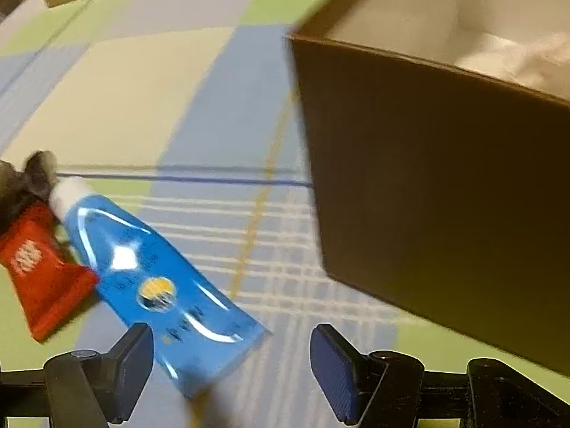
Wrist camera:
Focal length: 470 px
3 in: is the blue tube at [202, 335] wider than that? No
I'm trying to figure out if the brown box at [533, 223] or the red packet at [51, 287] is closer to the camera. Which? The brown box
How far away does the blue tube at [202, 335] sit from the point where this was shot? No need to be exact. 8 in
